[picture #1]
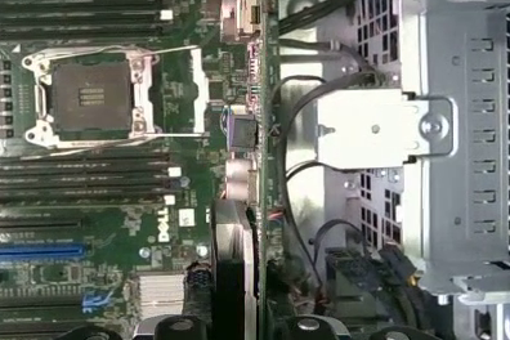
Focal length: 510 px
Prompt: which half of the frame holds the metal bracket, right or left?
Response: right

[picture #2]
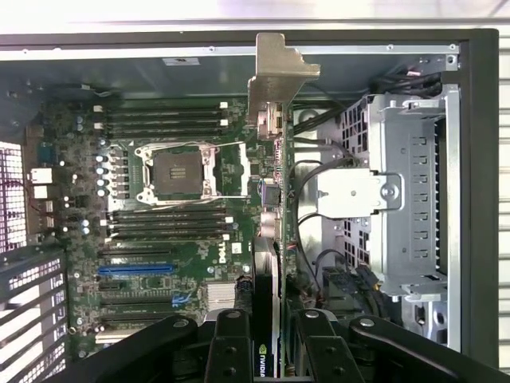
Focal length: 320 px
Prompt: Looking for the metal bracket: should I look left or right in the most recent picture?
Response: right

